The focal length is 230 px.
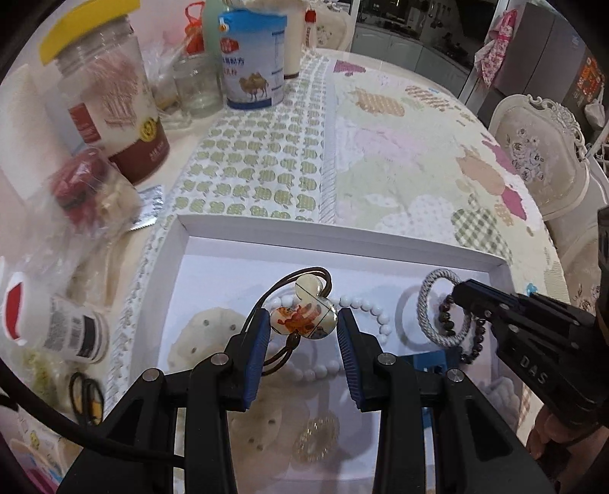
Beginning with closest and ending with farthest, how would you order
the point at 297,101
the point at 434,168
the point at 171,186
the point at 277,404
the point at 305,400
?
the point at 277,404 < the point at 305,400 < the point at 171,186 < the point at 434,168 < the point at 297,101

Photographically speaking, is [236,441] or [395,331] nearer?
[236,441]

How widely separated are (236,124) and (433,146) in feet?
1.022

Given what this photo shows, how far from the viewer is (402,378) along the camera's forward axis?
67mm

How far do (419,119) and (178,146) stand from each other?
420 mm

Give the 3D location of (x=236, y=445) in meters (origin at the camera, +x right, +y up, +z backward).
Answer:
(-0.042, -0.117, -0.103)

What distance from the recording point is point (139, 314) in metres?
0.136

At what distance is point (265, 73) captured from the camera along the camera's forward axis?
264 mm

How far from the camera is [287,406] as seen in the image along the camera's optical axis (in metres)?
0.128

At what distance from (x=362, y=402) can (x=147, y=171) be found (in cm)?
31.9

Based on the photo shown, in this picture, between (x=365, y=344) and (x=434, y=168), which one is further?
(x=434, y=168)

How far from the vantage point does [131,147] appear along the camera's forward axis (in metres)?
0.194

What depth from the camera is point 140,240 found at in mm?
203

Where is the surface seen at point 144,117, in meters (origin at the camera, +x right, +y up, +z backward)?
(-0.184, 0.159, -0.187)

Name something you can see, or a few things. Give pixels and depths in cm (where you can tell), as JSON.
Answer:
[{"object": "small clear glass jar", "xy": [198, 86]}, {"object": "white bottle", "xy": [57, 327]}, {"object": "cartoon charm", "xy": [305, 317], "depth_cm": 13.5}, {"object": "runner", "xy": [259, 167], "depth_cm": 25.2}, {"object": "patchwork tablecloth", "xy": [400, 152], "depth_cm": 29.0}, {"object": "crinkled plastic bag", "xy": [91, 194]}]

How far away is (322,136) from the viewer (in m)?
0.286

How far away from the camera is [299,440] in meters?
0.112
